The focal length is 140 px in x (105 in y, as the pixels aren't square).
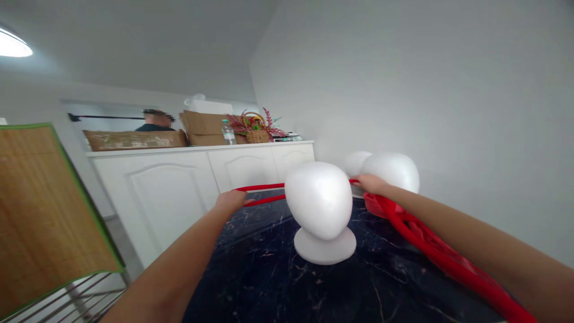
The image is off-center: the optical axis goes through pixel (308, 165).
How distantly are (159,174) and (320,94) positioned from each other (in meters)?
1.253

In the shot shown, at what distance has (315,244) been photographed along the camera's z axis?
0.344 meters

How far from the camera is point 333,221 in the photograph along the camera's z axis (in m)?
0.270

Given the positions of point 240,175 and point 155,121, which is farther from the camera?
point 155,121

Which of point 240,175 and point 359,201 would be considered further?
point 240,175

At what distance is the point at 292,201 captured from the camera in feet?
1.006

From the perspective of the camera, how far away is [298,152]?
1.149 metres

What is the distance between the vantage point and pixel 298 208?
11.53 inches

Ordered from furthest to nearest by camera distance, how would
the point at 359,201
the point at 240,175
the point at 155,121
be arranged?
1. the point at 155,121
2. the point at 240,175
3. the point at 359,201

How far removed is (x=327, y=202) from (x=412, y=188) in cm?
33.5

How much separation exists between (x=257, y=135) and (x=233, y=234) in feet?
2.478

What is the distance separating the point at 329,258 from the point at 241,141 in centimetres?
98.5

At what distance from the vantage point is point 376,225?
1.464 ft

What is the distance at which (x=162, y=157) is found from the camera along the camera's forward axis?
0.704 metres

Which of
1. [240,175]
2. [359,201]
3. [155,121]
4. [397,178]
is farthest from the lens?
[155,121]

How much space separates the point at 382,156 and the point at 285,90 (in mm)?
1384

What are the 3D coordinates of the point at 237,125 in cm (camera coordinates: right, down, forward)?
(-49.0, -37.0, 97.5)

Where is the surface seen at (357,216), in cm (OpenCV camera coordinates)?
(17.5, 24.0, 50.9)

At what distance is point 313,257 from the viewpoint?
324mm

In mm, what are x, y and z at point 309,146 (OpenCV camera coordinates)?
(6, -227, 1225)

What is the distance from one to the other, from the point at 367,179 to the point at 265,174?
0.788 meters

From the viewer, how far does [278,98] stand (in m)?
1.457
